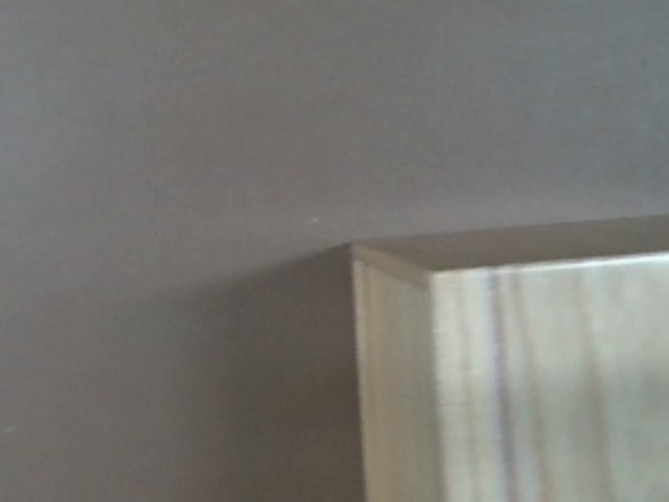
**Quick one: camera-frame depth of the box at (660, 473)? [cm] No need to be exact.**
44

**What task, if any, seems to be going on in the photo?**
No clear task can be seen, as no gripper or handled item is in view.

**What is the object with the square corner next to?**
It is next to a plain grey-brown surface.

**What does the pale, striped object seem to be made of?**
It seems to be made of wood or a wood-look material.

